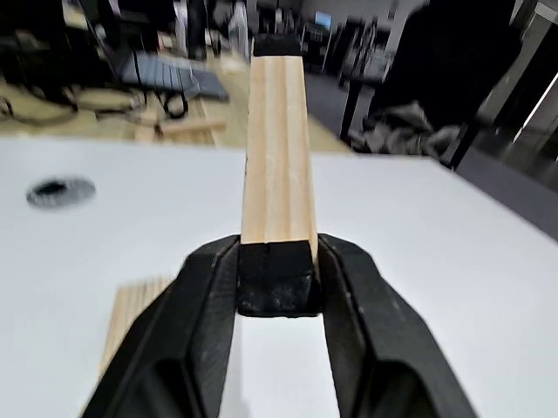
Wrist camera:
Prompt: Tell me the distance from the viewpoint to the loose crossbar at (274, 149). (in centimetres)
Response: 12.1 cm.

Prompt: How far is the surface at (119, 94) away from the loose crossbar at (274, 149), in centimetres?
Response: 61.0 cm.

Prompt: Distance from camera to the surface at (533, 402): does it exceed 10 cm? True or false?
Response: True.

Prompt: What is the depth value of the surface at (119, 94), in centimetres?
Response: 56.8 cm.

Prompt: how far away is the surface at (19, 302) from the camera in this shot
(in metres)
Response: 0.178 m.

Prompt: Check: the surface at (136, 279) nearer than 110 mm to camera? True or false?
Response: False.

